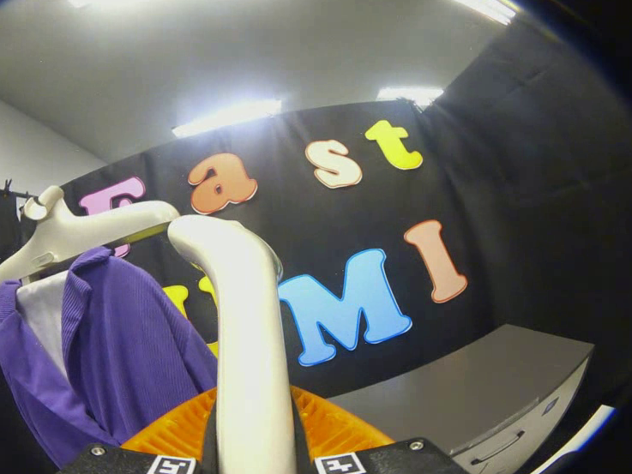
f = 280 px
1. In this picture, how far from the camera is the spot at [412, 339]?
(A) 30.6 inches (B) 19.8 inches
A
2. In this picture, how far from the camera is the spot at [390, 254]?
(A) 33.8 inches (B) 17.8 inches
A
3. In this picture, how far from the camera is the spot at [117, 195]?
(A) 31.1 inches (B) 68.3 inches (C) 14.2 inches (D) 6.5 inches
A
4. In this picture, how far from the camera is the spot at [53, 263]?
(A) 5.4 inches (B) 17.4 inches (C) 31.2 inches (D) 9.7 inches
D
